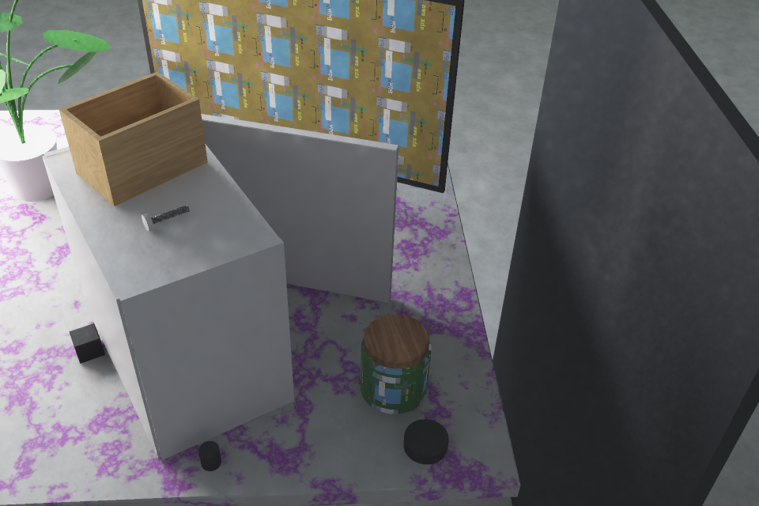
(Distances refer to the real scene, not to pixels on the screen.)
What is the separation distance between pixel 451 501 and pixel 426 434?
1.041 m

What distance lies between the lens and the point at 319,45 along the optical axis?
1.152 m

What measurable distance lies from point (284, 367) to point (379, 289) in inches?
8.89

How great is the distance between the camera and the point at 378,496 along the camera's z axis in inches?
37.33

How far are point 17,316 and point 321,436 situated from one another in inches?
18.83

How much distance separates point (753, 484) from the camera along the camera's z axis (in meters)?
2.001

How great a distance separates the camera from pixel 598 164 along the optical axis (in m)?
1.276

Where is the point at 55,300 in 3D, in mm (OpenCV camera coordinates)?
(-466, 68, 1155)

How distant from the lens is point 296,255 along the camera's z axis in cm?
114.8

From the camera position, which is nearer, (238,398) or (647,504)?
(238,398)

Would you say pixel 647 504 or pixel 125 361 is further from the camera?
pixel 647 504

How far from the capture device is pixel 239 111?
1282 millimetres

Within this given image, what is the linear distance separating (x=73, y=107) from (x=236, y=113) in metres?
0.422

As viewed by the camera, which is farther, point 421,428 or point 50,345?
point 50,345

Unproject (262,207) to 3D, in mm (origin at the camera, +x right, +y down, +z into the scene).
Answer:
(-162, -63, 1104)

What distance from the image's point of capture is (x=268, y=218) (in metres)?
1.114

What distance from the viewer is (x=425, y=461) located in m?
0.961
